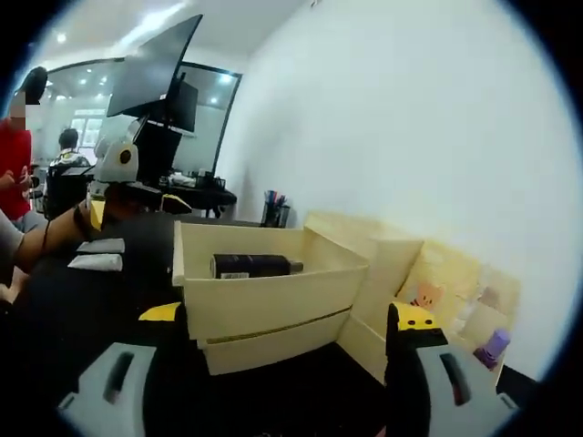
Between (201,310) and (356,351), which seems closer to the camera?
(201,310)

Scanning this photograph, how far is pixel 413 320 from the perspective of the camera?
0.246 feet

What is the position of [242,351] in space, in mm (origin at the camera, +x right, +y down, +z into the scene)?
(-40, 116, 135)

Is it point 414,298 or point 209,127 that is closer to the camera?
point 414,298

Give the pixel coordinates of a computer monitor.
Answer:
[150,72]

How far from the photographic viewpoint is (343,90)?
51.7 cm

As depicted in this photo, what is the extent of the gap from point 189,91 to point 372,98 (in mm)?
1189

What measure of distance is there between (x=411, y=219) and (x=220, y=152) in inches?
90.68

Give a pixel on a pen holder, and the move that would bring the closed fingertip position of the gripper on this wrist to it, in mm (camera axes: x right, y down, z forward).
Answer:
(273,210), offset (-64, -81, 541)

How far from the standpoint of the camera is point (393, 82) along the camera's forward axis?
355 mm

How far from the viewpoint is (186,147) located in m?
2.11

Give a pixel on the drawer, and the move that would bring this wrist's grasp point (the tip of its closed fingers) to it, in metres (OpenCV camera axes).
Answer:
[273,305], offset (-0.023, 0.011, 0.009)

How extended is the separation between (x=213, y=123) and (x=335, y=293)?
2.59 meters

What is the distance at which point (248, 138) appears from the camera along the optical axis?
1.30 meters

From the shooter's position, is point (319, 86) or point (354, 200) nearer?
point (354, 200)

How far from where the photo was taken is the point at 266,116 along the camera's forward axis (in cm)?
106.1

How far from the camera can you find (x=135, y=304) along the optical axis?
6.70 inches

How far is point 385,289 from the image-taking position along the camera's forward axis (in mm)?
226

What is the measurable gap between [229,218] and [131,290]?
1.29 meters

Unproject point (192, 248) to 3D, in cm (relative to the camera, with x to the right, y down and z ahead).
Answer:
(-11.3, 3.5, 20.6)
